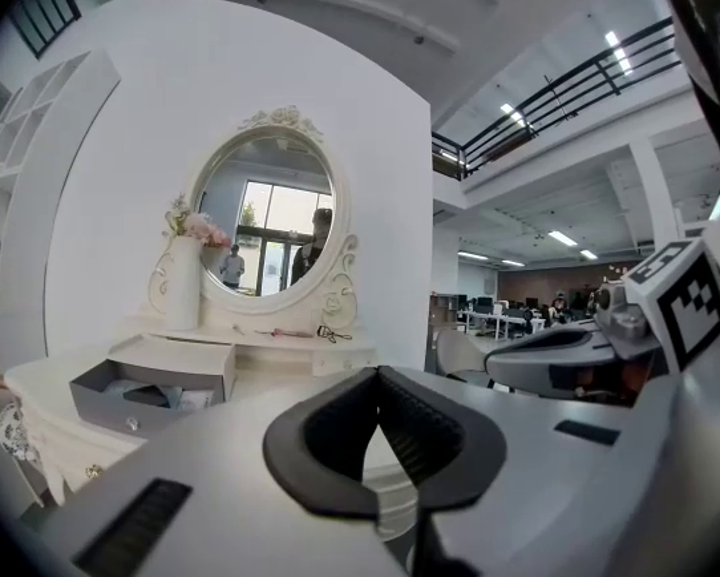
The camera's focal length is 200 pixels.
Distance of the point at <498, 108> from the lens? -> approx. 190.9 centimetres
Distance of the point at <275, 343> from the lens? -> approx. 47.5 centimetres
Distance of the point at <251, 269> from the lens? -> approx. 60.8 centimetres
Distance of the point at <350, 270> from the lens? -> approx. 63.8 centimetres
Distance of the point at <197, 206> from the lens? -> approx. 51.5 centimetres
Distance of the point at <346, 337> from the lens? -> approx. 58.8 centimetres
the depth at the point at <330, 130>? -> approx. 59.9 centimetres
